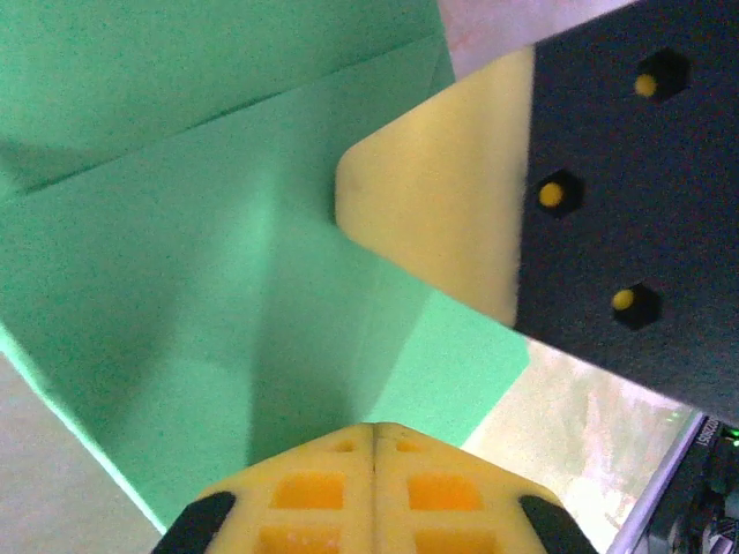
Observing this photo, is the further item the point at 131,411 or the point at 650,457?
the point at 650,457

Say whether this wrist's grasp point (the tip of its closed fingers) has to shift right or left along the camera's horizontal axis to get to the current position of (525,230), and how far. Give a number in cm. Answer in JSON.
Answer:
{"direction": "right", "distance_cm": 2.0}

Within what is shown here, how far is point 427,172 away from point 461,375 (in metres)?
0.069

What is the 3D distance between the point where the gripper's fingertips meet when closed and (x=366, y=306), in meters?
0.024

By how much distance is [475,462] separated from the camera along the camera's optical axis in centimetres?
7.3

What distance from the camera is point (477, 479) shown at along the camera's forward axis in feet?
0.224

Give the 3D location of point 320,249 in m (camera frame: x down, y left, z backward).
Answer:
(-0.005, 0.009, -0.086)

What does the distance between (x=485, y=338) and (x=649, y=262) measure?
0.071 meters

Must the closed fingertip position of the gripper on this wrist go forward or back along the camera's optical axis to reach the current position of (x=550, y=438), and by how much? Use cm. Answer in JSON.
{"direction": "forward", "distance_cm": 6.5}

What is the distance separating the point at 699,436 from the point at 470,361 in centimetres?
27.4

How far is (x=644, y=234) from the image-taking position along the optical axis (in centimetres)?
5.7

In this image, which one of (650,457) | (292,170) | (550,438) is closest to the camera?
(292,170)

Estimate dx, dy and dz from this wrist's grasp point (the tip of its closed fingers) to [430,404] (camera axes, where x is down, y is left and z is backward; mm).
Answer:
(2, -14, -18)

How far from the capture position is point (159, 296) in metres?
0.068

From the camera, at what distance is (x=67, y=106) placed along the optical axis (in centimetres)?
5.8

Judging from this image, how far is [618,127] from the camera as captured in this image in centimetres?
5.6

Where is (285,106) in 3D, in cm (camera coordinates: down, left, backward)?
(-2.9, 1.4, -7.8)

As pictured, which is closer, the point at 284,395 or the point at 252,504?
the point at 252,504

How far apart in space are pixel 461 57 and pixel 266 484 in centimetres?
9.9

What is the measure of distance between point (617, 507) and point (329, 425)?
0.633ft

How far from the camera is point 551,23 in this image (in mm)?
130

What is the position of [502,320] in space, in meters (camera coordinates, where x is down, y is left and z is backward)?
(0.006, -0.018, -0.062)

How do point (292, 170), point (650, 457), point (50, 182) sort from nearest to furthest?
point (50, 182) < point (292, 170) < point (650, 457)

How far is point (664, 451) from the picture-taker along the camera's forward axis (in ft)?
0.841

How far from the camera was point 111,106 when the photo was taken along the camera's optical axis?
0.061m

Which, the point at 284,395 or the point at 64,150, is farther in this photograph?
the point at 284,395

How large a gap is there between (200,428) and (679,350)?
7.2 centimetres
